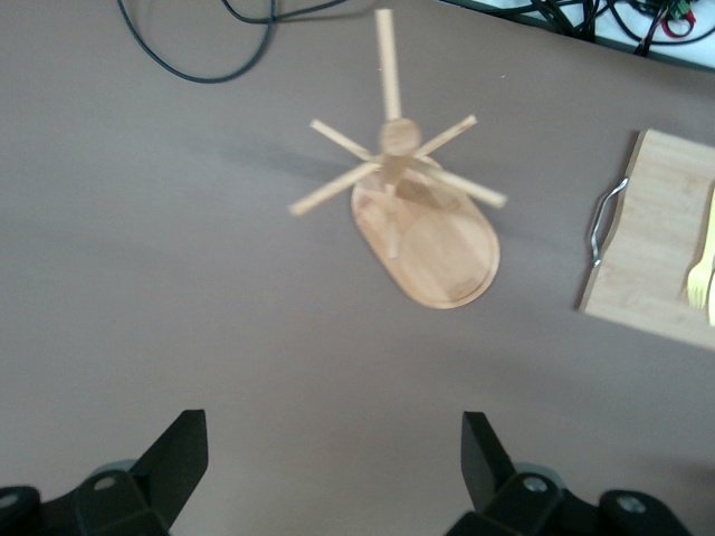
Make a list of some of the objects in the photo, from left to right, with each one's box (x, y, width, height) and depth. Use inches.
- wooden tray: [352, 171, 147, 138], 22.0 in
- wooden tray: [580, 131, 135, 219], 21.2 in

